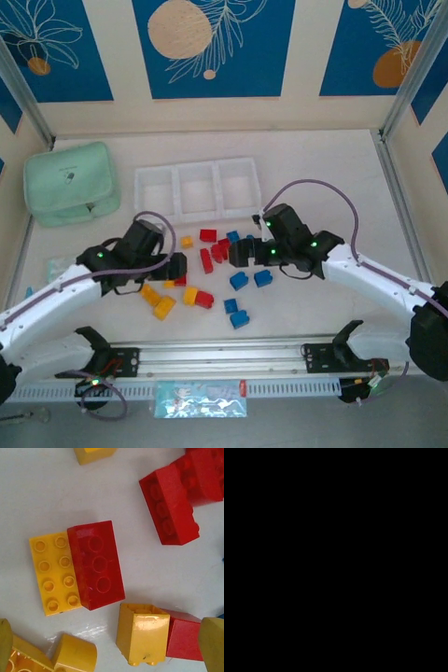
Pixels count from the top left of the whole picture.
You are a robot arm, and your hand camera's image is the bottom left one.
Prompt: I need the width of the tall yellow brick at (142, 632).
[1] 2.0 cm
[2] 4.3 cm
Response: [2]

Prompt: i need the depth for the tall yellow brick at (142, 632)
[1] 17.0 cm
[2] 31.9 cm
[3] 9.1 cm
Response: [1]

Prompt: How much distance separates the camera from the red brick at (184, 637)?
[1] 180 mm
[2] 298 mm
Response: [1]

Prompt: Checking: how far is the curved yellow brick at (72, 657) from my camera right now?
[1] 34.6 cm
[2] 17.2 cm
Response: [2]

